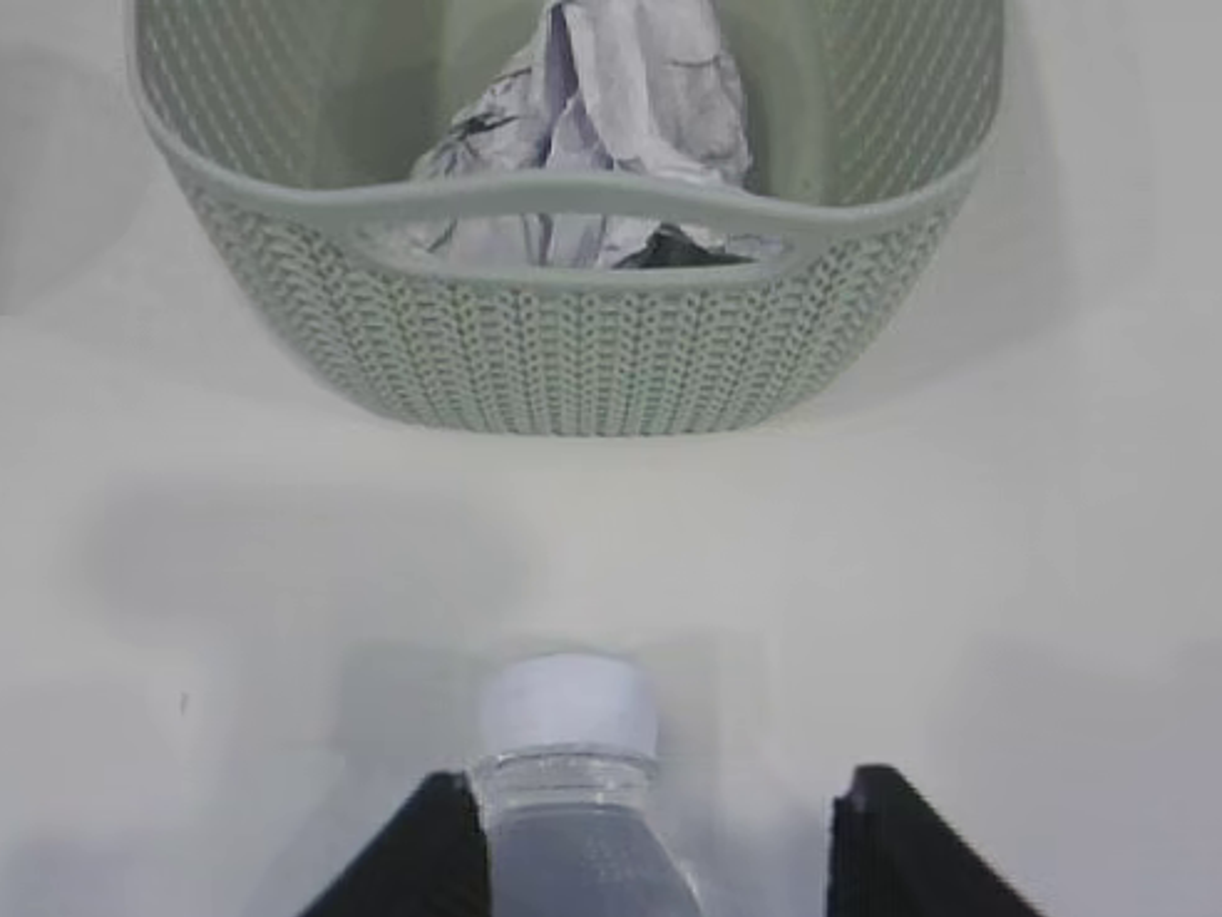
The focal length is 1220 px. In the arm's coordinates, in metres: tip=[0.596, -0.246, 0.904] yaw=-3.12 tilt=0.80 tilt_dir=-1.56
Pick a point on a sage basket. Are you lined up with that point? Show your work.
Sage basket: pixel (574, 349)
Spot straight below the gripper: (637, 889)
Offset right in the image ≈ -0.012 m
Offset up in the image ≈ 0.096 m
Image right, in the arm's axes = (cos(yaw), sin(yaw)) = (cos(-3.12), sin(-3.12)) = (-1.000, -0.022)
Image up, in the arm's axes = (-sin(yaw), cos(yaw)) = (0.022, -1.000)
Move = offset right * image right + offset up * image up = -0.012 * (-1.000, -0.022) + 0.096 * (0.022, -1.000) = (0.014, -0.096) m
Goal = tip + move = (0.596, -0.246) + (0.014, -0.096) = (0.610, -0.342) m
Length of the move = sqrt(0.014^2 + (-0.096)^2) = 0.097 m
Lined up (within 0.02 m)? 0.097 >= 0.02, so no
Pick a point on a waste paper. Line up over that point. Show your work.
Waste paper: pixel (614, 103)
Spot straight below the gripper: (637, 889)
Offset right in the image ≈ -0.005 m
Offset up in the image ≈ 0.155 m
Image right, in the arm's axes = (cos(yaw), sin(yaw)) = (cos(-3.12), sin(-3.12)) = (-1.000, -0.022)
Image up, in the arm's axes = (-sin(yaw), cos(yaw)) = (0.022, -1.000)
Move = offset right * image right + offset up * image up = -0.005 * (-1.000, -0.022) + 0.155 * (0.022, -1.000) = (0.008, -0.155) m
Goal = tip + move = (0.596, -0.246) + (0.008, -0.155) = (0.604, -0.401) m
Length of the move = sqrt(0.008^2 + (-0.155)^2) = 0.155 m
Lined up before the move (within 0.02 m)? 0.155 >= 0.02, so no
